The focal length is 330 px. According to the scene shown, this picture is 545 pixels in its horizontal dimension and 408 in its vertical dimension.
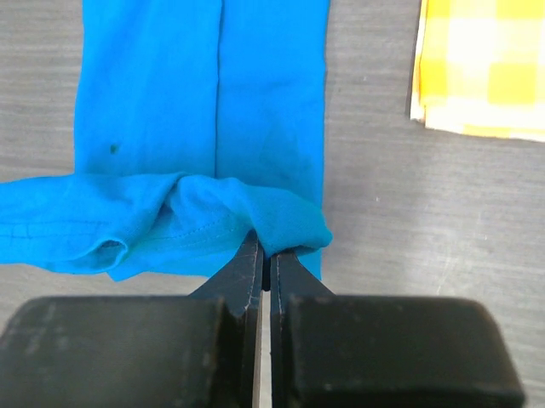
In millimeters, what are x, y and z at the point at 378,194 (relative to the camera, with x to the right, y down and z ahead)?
(69, -6, 220)

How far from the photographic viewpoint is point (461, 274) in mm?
209

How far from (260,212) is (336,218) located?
0.113 metres

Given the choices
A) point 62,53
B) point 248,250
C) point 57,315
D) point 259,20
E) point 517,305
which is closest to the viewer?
point 57,315

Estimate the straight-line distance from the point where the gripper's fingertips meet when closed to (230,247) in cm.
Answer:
1.7

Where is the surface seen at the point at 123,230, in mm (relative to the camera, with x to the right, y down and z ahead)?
(-62, 11, 138)

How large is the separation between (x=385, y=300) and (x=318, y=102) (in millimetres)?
207

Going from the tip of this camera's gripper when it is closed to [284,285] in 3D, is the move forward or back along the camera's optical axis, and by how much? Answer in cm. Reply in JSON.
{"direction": "back", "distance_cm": 6.1}

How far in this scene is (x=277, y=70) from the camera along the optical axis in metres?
0.231

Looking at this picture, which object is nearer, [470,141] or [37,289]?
[470,141]

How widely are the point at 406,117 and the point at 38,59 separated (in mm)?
302

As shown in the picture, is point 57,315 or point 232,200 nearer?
point 57,315

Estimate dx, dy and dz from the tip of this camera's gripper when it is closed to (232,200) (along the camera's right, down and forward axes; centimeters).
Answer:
(-1.4, -1.9, -0.9)

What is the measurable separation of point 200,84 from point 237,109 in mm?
34

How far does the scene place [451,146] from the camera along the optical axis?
8.28 inches

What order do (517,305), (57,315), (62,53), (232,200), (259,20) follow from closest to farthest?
(57,315) < (232,200) < (517,305) < (259,20) < (62,53)

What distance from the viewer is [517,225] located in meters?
0.202

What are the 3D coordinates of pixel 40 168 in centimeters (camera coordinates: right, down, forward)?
(-19.9, -3.0, 28.1)

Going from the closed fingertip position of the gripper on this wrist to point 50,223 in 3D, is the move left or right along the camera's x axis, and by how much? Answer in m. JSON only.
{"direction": "left", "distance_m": 0.098}

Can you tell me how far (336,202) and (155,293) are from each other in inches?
6.11

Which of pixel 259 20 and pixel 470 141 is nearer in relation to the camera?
pixel 470 141

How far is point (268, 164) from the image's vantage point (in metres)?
0.233

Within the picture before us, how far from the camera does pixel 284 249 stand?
0.394 feet

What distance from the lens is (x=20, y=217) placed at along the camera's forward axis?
15.5cm

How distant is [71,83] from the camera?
274mm

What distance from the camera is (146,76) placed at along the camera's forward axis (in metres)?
0.250

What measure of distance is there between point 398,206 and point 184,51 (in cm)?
18.8
